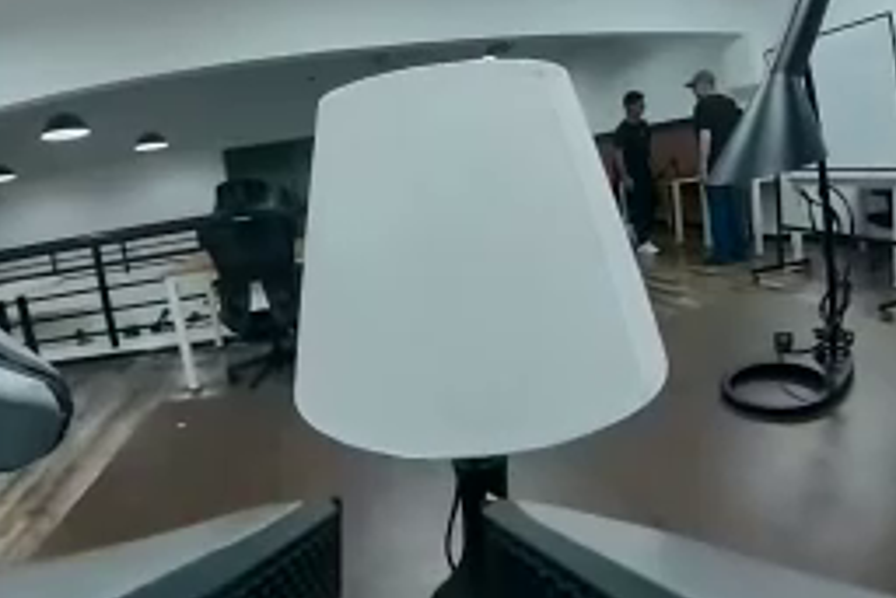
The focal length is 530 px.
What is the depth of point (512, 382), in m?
0.214
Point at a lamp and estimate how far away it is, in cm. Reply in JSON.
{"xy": [474, 253], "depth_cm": 22.5}
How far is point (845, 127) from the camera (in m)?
2.719
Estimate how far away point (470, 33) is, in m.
3.815
